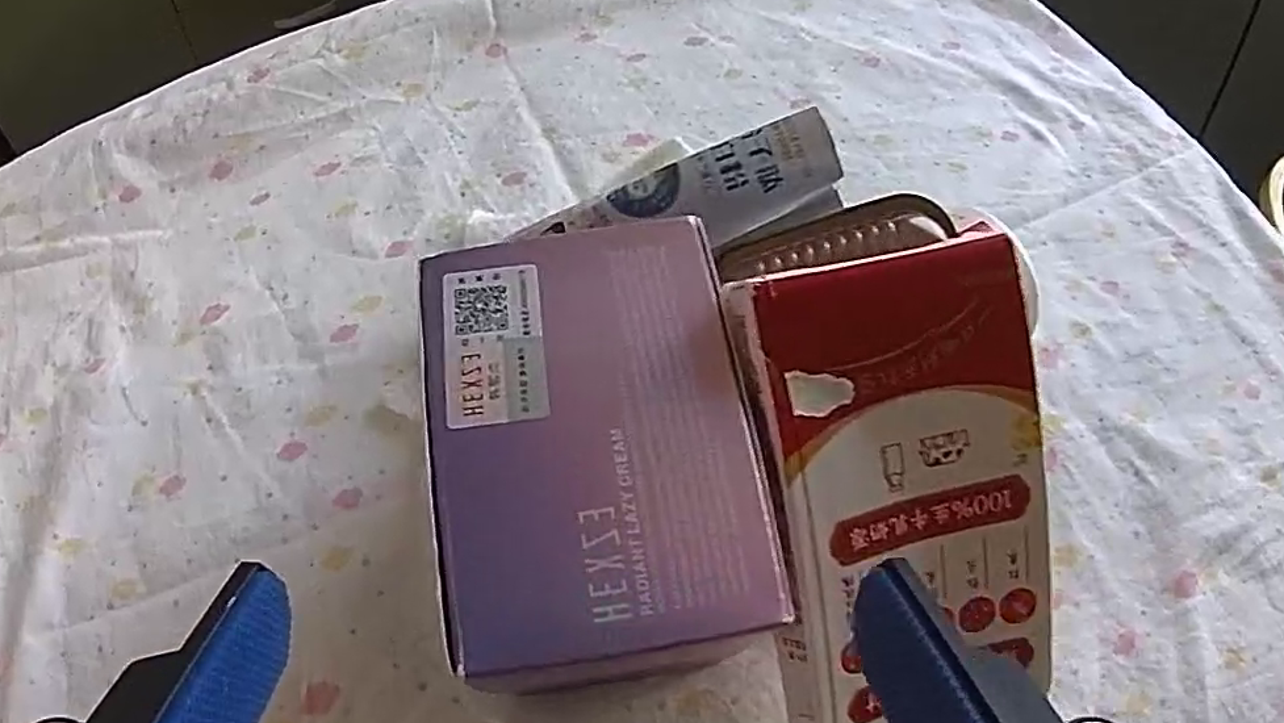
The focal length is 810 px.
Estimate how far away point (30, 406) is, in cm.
25.0
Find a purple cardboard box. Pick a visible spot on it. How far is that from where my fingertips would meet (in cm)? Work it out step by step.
Where the fingertips would meet: pixel (557, 577), depth ~ 13.1 cm
Purple cardboard box: pixel (606, 529), depth ~ 12.5 cm
Forward = object depth - fingertip depth = 12.5 - 13.1 = -0.6 cm
Right of the fingertips ~ 0.8 cm
Down from the fingertips ~ -0.9 cm
Distance = sqrt(forward**2 + right**2 + down**2) = sqrt((-0.6)**2 + 0.8**2 + (-0.9)**2) = 1.3 cm
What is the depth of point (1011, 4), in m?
0.339
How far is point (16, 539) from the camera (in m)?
0.219
